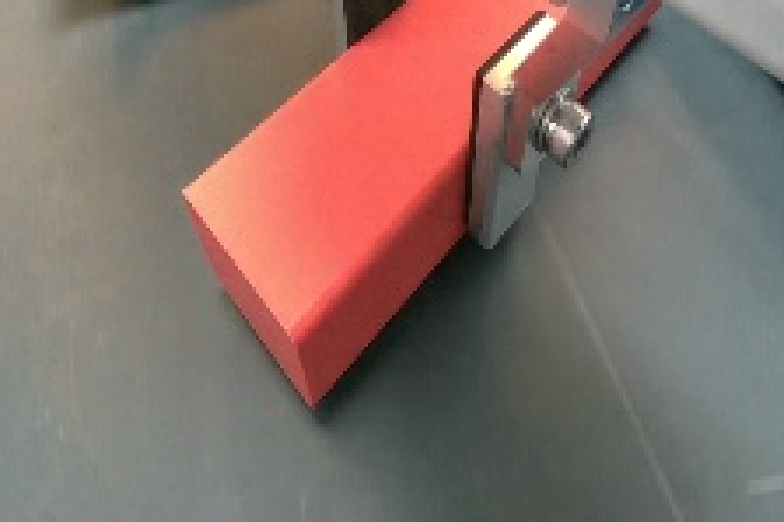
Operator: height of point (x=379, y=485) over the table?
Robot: 0.0 centimetres
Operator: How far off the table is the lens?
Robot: 12.0 centimetres
